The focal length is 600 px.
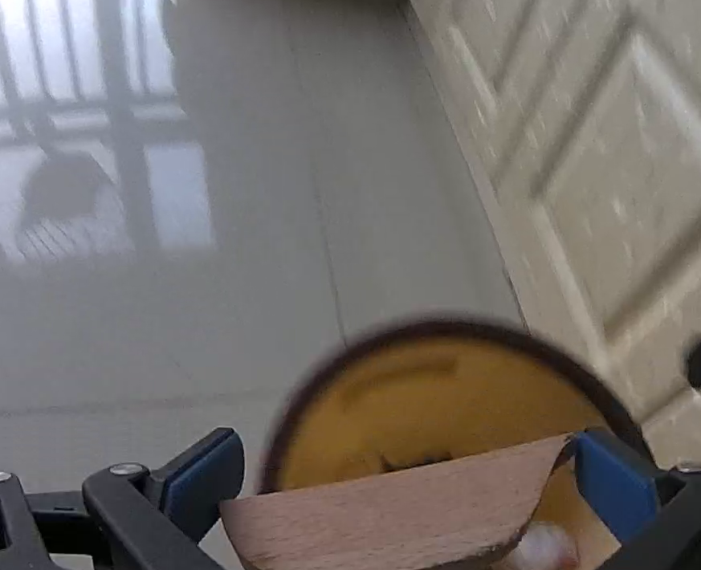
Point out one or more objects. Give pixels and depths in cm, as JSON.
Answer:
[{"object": "round bin", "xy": [452, 403], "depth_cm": 44.6}]

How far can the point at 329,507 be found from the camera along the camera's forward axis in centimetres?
12.2

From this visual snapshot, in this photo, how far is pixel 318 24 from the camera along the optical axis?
3.310 feet

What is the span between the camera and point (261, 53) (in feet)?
3.095

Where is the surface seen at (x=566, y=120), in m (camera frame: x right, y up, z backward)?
(0.213, 0.166, -0.557)

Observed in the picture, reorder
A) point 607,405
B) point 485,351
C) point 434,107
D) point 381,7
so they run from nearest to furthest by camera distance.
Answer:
point 607,405
point 485,351
point 434,107
point 381,7

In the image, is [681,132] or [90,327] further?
[90,327]

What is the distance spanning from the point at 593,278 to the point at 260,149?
1.606ft

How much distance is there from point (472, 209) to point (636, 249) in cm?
34.9

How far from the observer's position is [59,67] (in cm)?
87.4

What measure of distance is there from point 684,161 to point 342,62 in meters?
0.675

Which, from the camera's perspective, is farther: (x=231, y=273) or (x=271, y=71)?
(x=271, y=71)

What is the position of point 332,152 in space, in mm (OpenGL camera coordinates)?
(-26, 184, -827)

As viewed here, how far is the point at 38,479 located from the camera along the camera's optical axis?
1.693 ft

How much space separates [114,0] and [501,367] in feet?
3.338

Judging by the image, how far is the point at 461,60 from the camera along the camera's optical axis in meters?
0.791

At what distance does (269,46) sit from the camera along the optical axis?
95.7cm

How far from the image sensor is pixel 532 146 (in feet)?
2.061
